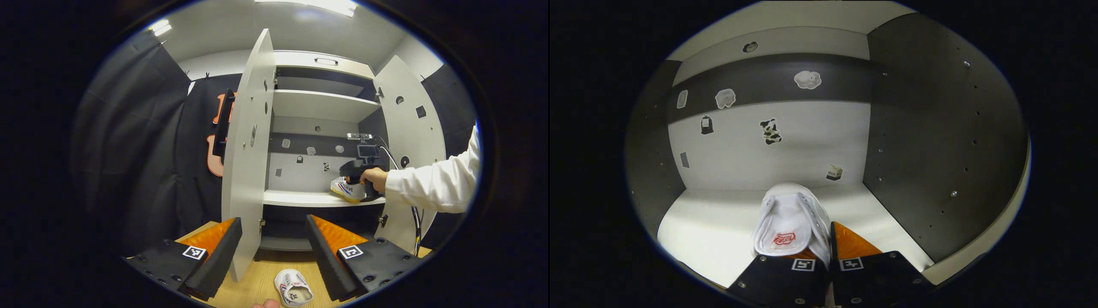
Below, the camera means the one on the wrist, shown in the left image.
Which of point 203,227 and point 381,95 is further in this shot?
point 203,227

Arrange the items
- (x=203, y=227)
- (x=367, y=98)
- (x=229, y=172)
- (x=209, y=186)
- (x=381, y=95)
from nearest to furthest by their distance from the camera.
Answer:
1. (x=229, y=172)
2. (x=381, y=95)
3. (x=367, y=98)
4. (x=203, y=227)
5. (x=209, y=186)

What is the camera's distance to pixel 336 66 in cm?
47.4

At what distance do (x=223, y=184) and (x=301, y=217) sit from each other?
2.092 feet

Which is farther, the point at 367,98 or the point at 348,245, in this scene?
the point at 367,98

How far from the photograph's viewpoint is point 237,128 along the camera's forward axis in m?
0.187

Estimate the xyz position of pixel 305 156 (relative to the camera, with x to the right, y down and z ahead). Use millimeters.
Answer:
(175, -2, 727)

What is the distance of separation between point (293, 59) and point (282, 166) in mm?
649

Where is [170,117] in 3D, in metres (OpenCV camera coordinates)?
(-0.745, -0.316, 0.749)

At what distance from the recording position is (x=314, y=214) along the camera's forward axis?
2.180ft

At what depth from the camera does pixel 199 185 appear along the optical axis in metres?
0.894

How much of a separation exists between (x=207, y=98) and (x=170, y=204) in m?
0.978

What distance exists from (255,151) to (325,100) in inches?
17.42

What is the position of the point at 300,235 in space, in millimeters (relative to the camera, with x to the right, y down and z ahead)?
(120, 393, 494)

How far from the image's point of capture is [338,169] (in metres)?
0.696

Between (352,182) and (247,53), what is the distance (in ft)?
6.696

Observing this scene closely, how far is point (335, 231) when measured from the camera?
0.099 m

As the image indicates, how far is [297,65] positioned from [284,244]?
2.862 feet

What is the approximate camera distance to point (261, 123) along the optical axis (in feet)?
1.119

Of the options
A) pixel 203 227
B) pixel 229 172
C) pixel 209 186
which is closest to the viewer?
pixel 229 172

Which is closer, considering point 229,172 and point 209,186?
point 229,172

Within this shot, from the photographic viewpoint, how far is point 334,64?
476mm

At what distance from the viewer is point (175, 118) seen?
795mm
